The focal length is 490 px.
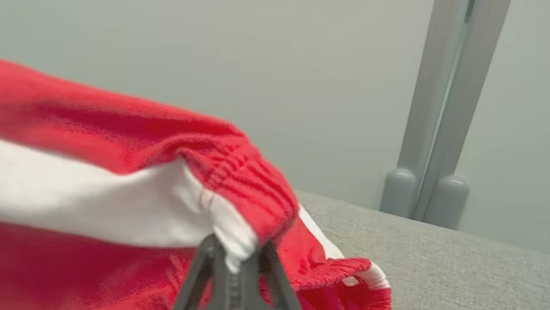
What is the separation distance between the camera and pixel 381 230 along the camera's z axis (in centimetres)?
33.6

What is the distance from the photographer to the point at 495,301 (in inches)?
10.96

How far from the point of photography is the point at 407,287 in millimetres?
282

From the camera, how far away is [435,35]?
1.808 feet

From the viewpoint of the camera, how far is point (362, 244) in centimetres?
31.9

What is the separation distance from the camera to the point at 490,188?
610mm

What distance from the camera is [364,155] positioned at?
0.64 meters

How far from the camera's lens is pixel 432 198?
0.63 m

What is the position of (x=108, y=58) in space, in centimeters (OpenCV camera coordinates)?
(-24.4, -14.1, 70.6)

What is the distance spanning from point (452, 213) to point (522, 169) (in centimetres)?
9.3

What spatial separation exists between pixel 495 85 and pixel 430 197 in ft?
0.51

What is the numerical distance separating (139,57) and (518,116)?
0.48m

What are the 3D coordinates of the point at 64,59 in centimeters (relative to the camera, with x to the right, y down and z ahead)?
(-32.5, -14.7, 73.3)

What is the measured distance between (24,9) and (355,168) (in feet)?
1.78

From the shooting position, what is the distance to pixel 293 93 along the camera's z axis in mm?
634

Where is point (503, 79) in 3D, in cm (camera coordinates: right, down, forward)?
(24.0, -7.8, 55.2)
